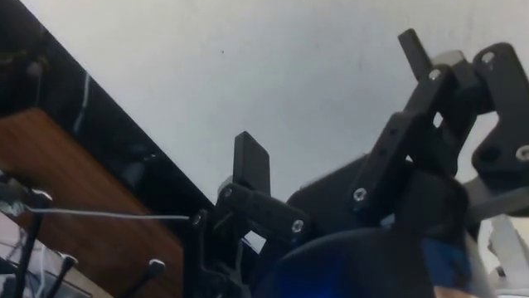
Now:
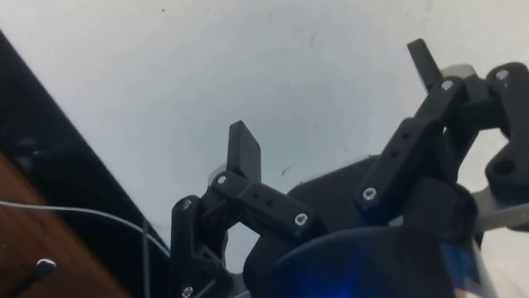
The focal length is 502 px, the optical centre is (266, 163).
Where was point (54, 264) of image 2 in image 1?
[163, 264]
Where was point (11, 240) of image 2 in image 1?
[125, 244]
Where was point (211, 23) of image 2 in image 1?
[266, 53]
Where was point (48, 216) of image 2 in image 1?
[153, 223]
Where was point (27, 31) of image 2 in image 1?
[113, 74]
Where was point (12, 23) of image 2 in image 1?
[100, 69]
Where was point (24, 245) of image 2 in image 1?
[136, 248]
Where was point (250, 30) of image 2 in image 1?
[301, 55]
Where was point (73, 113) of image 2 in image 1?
[160, 138]
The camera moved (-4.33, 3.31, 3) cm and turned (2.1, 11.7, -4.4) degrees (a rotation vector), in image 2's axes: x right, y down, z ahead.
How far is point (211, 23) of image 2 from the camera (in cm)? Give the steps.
In image 1: (266, 53)
Lens distortion: small
Corrected for the turn = (266, 53) rotated by (-2.1, -11.7, 4.4) degrees = (170, 67)
Disparity in y = 67 - 23 = 44 px
Pixels from centre = 67 - 163 = -96 px
Depth = (focal length · move down - pixels from centre · move ahead) / disparity = (502 · 3.31 - (-96) · 3) / 44 = (1661.62 - (-288)) / 44 = 1949.62 / 44 = 44.3 cm
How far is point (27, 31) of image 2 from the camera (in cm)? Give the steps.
In image 1: (113, 74)
Lens distortion: small
Corrected for the turn = (113, 74) rotated by (-2.1, -11.7, 4.4) degrees = (1, 69)
Disparity in y = 69 - 31 = 38 px
Pixels from centre = 69 - 163 = -94 px
Depth = (focal length · move down - pixels from centre · move ahead) / disparity = (502 · 3.31 - (-94) · 3) / 38 = (1661.62 - (-282)) / 38 = 1943.62 / 38 = 51.1 cm
